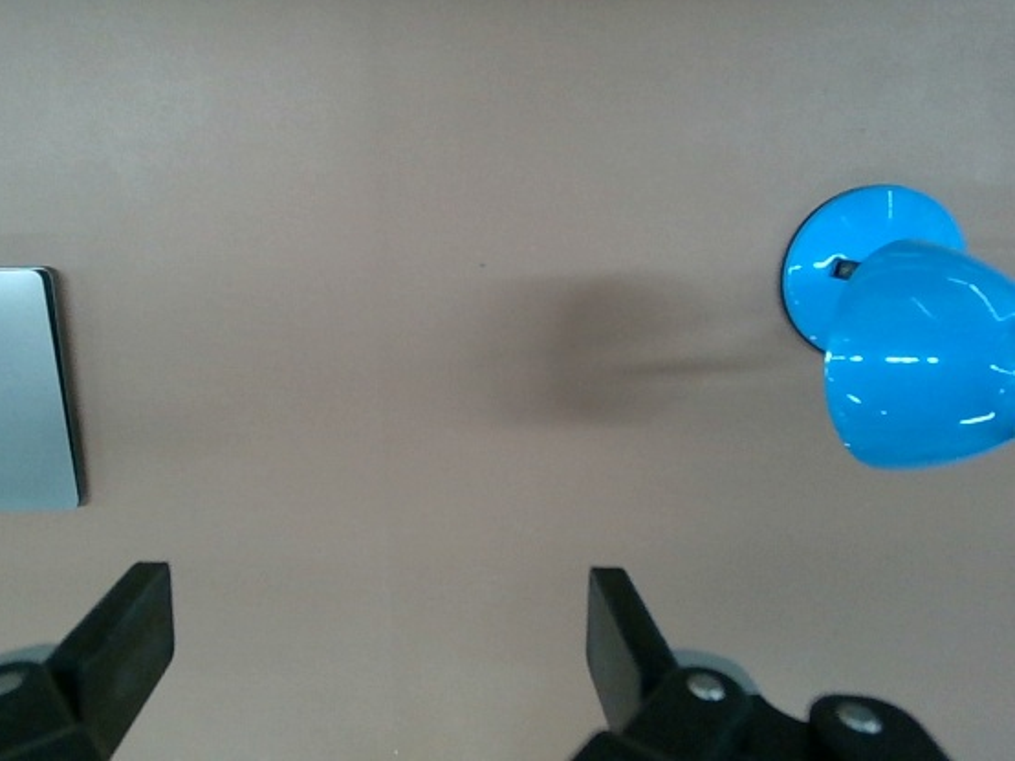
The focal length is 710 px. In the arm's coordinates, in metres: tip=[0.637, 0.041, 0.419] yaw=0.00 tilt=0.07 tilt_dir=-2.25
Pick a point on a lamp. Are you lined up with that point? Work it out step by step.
Lamp: pixel (911, 319)
Going straight down, the gripper lands at: (437, 309)
Offset right in the image ≈ 0.230 m
Offset up in the image ≈ 0.031 m
Image right, in the arm's axes = (cos(yaw), sin(yaw)) = (cos(0.00), sin(0.00)) = (1.000, 0.000)
Image up, in the arm's axes = (-sin(yaw), cos(yaw)) = (0.000, 1.000)
Move = offset right · image right + offset up · image up = 0.230 · (1.000, 0.000) + 0.031 · (0.000, 1.000) = (0.230, 0.031) m
Goal = tip + move = (0.637, 0.041) + (0.230, 0.031) = (0.867, 0.072) m
Length of the move = √(0.230² + 0.031²) = 0.232 m
Lined up (within 0.02 m)? 0.232 ≥ 0.02, so no
